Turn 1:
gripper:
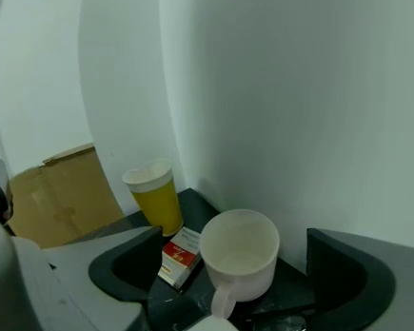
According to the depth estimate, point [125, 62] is 11.6 inches from the camera.
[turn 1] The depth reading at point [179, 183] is 17.8 inches.
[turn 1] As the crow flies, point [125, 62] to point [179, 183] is 14.4 inches.
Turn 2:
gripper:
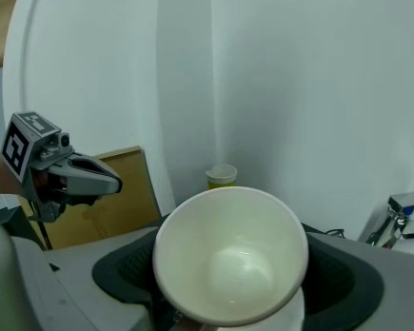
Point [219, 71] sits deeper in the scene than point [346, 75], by 10.7 inches.
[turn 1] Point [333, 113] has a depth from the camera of 3.7 inches.
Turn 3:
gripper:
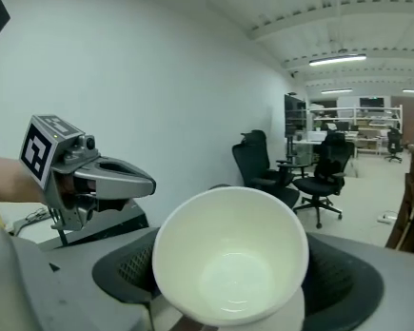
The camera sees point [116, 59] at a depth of 32.2 inches.
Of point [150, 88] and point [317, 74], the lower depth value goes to point [150, 88].
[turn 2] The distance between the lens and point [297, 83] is 10.0 inches.
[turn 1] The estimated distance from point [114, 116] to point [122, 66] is 4.9 inches.
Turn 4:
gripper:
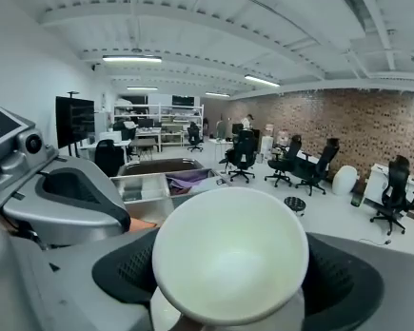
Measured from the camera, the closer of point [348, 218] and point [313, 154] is point [348, 218].
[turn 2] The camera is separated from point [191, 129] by 19.4 inches.
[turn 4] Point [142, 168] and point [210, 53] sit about 132.2 inches from each other.
